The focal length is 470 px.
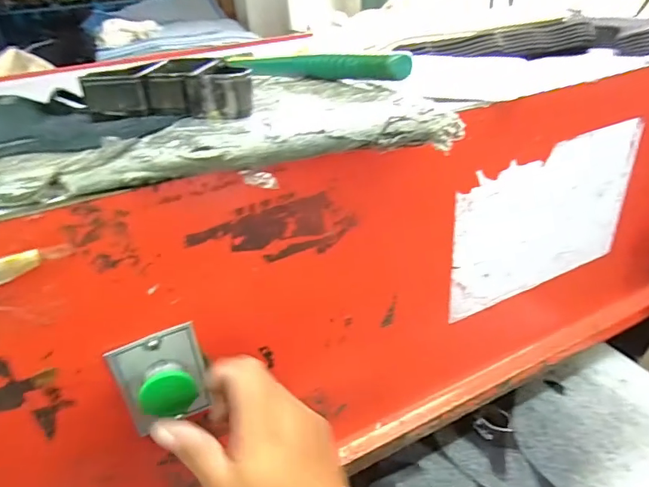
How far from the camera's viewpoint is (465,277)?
1.544 feet

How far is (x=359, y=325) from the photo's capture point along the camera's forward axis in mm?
430

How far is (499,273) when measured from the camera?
49.3 centimetres

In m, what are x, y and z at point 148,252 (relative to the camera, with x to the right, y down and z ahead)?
(-0.116, 0.006, 0.311)

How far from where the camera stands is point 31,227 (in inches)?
10.65

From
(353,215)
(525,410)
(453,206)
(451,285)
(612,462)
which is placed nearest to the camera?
(353,215)

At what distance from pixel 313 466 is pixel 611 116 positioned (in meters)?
0.43

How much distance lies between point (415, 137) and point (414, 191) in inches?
3.94

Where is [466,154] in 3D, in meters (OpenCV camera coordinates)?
(0.121, -0.076, 0.399)

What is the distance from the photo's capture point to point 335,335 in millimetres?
423

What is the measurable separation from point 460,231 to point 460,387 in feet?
0.67

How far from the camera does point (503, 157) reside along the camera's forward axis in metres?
0.42

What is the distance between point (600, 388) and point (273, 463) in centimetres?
51.9

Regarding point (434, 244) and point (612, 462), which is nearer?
point (434, 244)

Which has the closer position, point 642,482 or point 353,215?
point 353,215

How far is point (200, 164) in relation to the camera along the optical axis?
0.942 ft

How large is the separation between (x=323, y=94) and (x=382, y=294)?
7.22 inches

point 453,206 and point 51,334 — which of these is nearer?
point 51,334

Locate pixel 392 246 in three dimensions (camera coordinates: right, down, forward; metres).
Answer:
(0.060, 0.002, 0.410)

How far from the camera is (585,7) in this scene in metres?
1.87

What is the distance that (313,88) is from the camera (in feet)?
1.39

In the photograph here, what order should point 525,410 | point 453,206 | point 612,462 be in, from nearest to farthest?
point 453,206 < point 612,462 < point 525,410

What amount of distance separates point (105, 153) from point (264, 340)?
0.620 feet
